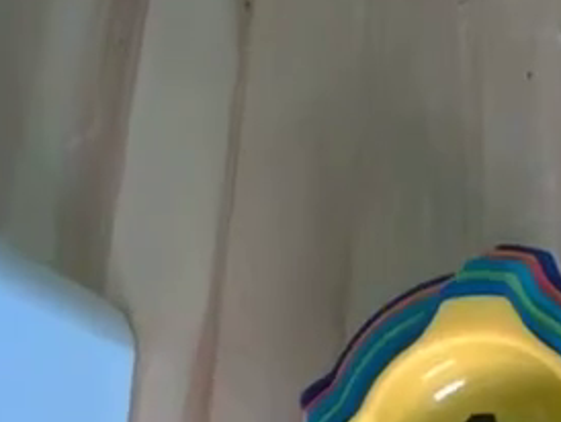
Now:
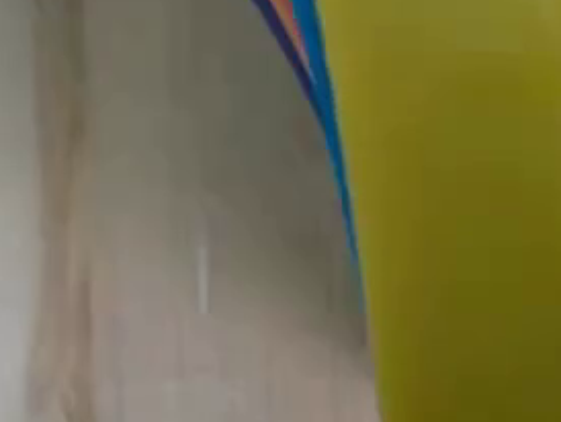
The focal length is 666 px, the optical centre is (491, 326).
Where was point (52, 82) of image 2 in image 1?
out of view
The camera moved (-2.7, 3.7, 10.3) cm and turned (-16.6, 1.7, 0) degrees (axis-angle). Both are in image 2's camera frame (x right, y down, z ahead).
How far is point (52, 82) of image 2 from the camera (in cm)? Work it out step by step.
Same point in image 1: out of view, so can't triangulate
Depth by eye ≈ 12.5 cm
